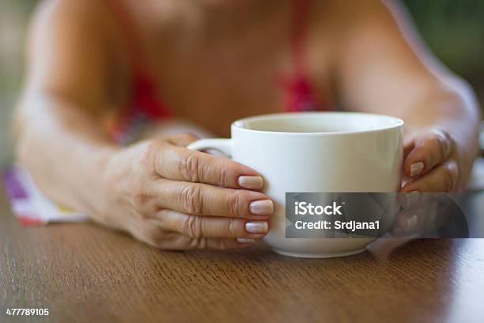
the white coffee mug @ (x=316, y=165) width (millimetres) = 95
depth of the white coffee mug @ (x=316, y=165) (millimetres) = 579
max dimension of the white coffee mug @ (x=316, y=165) (millimetres) = 140
